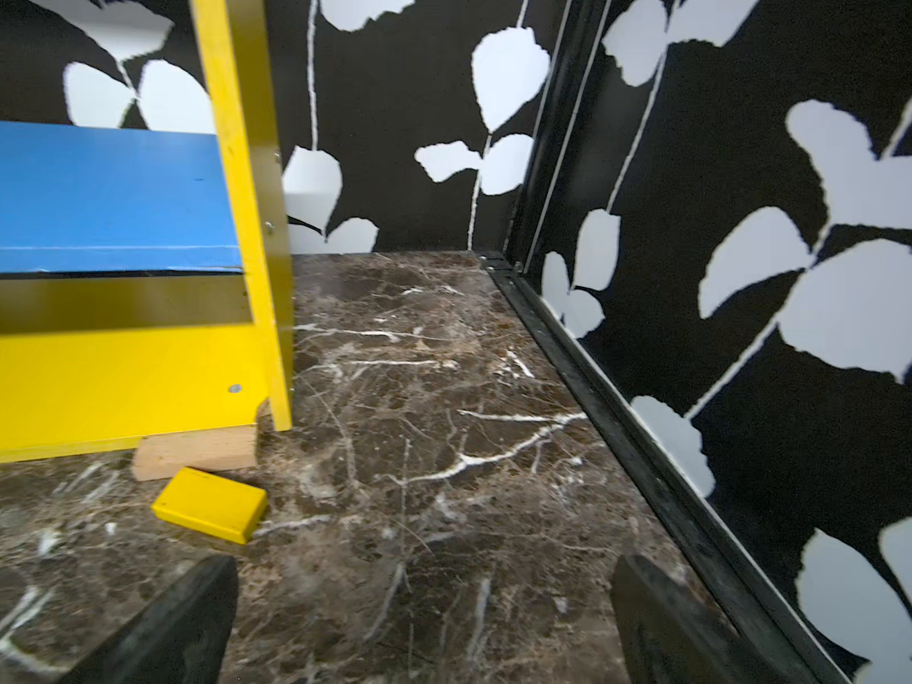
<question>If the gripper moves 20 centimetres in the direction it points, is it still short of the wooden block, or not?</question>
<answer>No.</answer>
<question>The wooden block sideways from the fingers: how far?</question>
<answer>15.2 centimetres left.</answer>
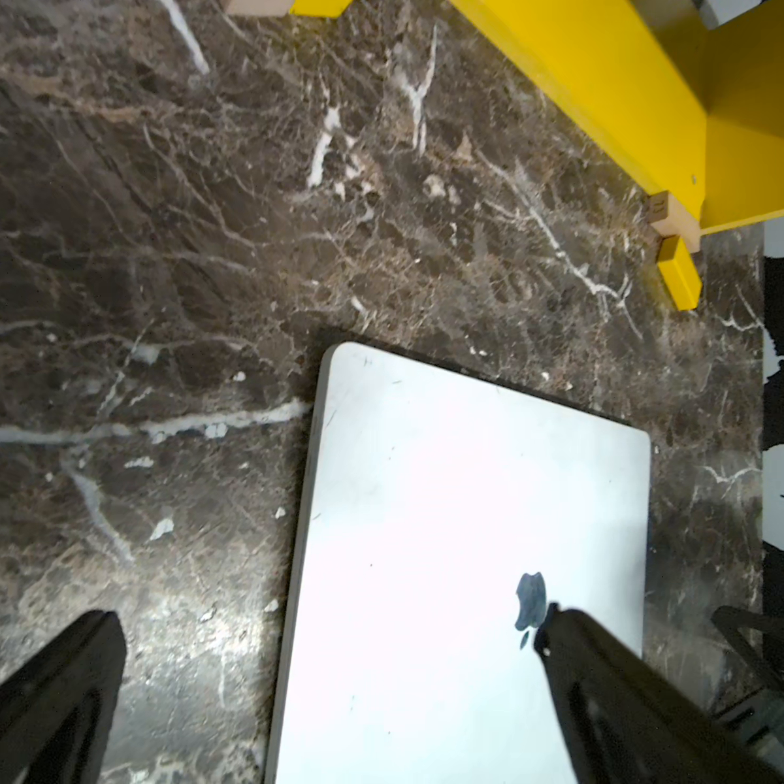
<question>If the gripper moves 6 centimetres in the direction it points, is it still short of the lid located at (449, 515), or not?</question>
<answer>Yes.</answer>
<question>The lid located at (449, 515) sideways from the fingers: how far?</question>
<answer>5.7 centimetres right.</answer>
